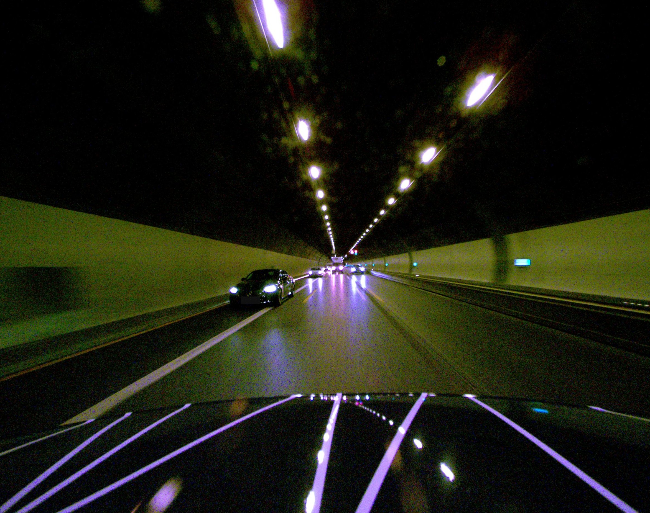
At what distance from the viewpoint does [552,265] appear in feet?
37.1

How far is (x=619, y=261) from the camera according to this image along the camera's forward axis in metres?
8.45

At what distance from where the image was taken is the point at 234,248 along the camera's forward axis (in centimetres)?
1631

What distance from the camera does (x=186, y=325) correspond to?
7.75 metres

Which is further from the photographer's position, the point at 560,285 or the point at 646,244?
the point at 560,285

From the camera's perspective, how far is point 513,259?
46.1 feet

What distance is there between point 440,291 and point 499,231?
6862 mm

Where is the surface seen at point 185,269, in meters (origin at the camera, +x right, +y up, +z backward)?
(-6.05, -0.59, -11.43)

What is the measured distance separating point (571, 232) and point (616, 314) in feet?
16.2

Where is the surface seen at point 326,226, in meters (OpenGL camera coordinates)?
(0.31, 4.43, -38.14)

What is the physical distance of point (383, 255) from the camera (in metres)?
55.5

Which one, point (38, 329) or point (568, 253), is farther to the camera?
point (568, 253)

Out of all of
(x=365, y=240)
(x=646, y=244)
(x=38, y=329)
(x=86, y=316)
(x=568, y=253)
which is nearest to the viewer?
(x=38, y=329)

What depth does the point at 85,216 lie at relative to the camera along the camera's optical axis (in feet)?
23.0

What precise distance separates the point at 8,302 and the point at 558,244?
18.0 meters

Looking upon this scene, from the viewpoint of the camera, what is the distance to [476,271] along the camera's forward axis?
17955mm

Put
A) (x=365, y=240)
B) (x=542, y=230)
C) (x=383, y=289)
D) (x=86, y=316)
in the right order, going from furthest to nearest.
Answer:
(x=365, y=240) > (x=383, y=289) > (x=542, y=230) > (x=86, y=316)

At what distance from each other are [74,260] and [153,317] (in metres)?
2.72

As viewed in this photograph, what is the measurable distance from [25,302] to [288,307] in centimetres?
679

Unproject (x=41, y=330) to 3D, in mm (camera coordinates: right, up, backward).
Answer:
(-6177, -1627, -5864)

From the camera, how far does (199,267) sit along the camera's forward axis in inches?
493

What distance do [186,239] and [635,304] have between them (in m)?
16.6
